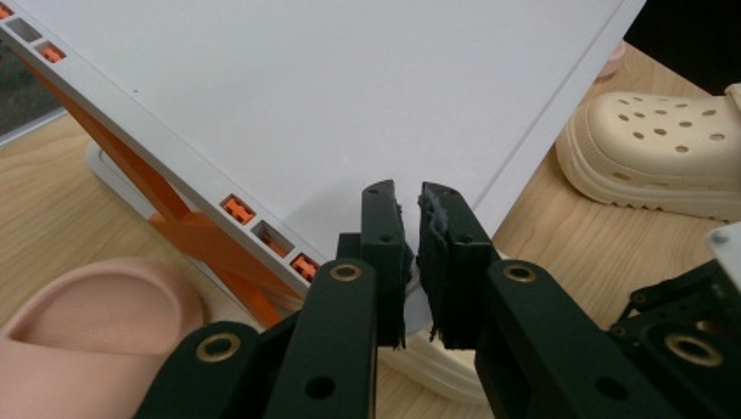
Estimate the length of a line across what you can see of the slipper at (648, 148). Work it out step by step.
Physical size ≈ 10.3 cm
Opposite edges: (648, 95), (648, 208)
Apparent size = 208 - 95 = 113 px
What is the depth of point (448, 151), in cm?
11.9
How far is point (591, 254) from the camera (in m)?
0.32
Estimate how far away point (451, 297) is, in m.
0.08
